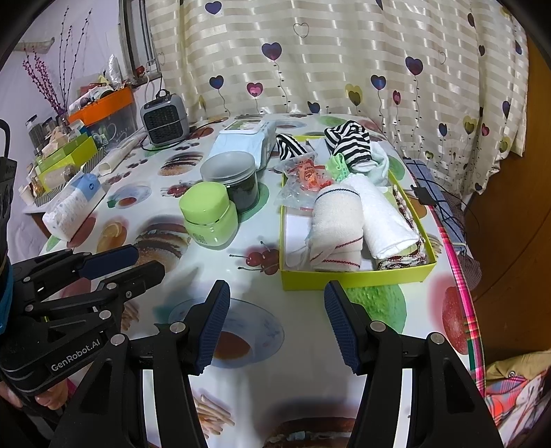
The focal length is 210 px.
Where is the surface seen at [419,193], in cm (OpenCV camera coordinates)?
(23.2, -5.2, 28.7)

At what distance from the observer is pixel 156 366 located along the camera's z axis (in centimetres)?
5.1

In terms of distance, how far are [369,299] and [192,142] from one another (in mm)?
508

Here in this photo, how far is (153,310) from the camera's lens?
180 mm

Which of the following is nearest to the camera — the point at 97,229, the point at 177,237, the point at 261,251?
the point at 261,251

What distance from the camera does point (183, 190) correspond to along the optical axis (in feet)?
1.064

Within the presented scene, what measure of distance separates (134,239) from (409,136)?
2.709 ft

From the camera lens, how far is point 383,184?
0.828ft

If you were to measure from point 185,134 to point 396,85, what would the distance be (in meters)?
0.648

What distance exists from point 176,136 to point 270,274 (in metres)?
0.466

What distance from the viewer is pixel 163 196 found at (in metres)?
0.320

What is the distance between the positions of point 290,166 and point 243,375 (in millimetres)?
219

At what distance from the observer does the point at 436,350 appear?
51mm

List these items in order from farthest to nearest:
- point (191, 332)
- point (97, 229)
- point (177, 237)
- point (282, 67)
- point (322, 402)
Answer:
point (282, 67) → point (97, 229) → point (177, 237) → point (322, 402) → point (191, 332)

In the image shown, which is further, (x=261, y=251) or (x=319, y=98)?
(x=319, y=98)

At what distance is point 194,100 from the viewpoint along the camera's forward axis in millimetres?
610

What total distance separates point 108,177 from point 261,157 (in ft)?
1.399

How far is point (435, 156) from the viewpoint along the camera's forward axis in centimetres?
60.6

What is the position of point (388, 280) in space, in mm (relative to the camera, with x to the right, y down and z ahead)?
(106, 52, 175)

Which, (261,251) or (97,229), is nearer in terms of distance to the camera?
(261,251)

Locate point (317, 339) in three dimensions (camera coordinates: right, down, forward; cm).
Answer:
(3.5, 9.6, 15.7)

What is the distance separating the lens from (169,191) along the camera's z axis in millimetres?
329

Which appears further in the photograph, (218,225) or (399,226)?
(218,225)
